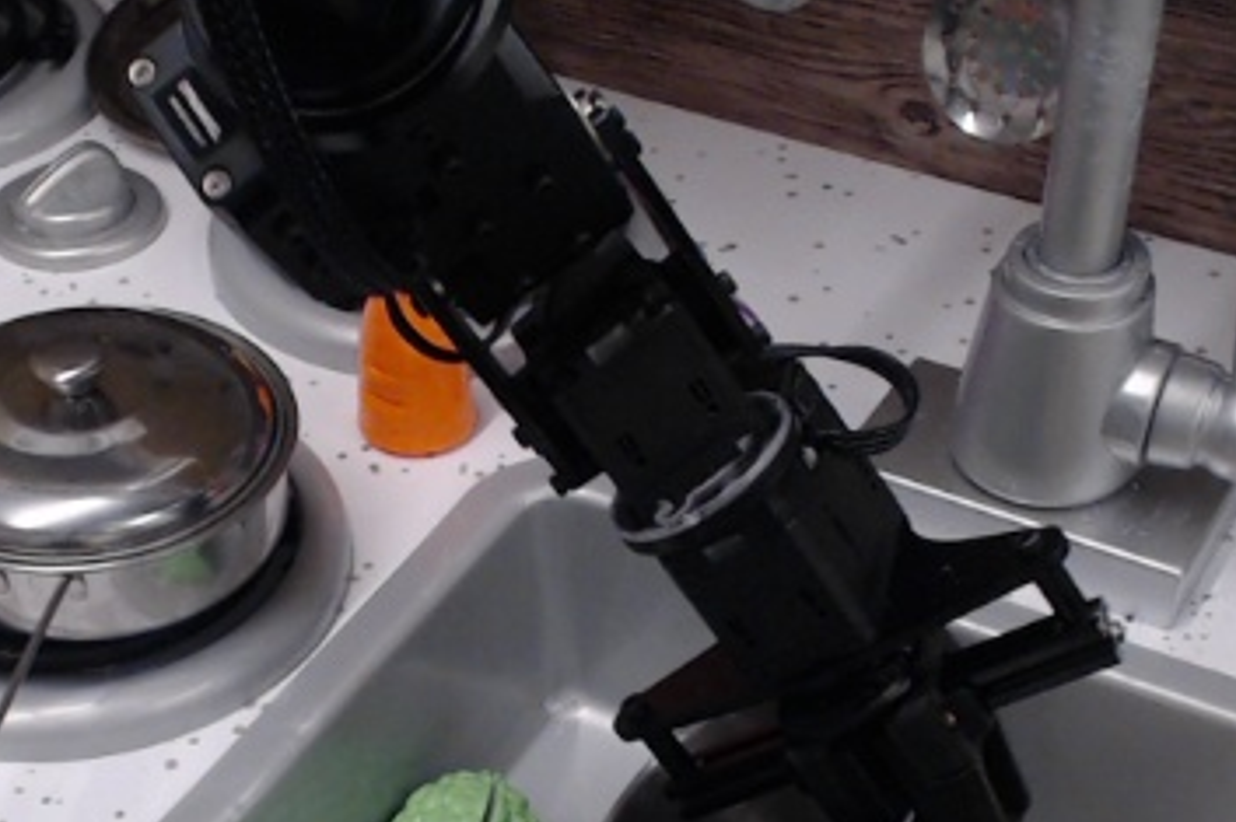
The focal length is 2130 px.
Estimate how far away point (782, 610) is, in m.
0.403
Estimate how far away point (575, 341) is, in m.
0.384
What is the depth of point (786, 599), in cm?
40.1
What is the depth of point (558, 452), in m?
0.388
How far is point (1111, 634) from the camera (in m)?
0.406
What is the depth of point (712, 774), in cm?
44.3
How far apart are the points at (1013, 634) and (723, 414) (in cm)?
7.6
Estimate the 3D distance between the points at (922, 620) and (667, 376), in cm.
6.8
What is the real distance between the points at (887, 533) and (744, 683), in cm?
4.2
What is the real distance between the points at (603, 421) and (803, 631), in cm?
5.9
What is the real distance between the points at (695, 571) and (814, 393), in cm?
4.7
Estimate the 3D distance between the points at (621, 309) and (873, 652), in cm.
8.1
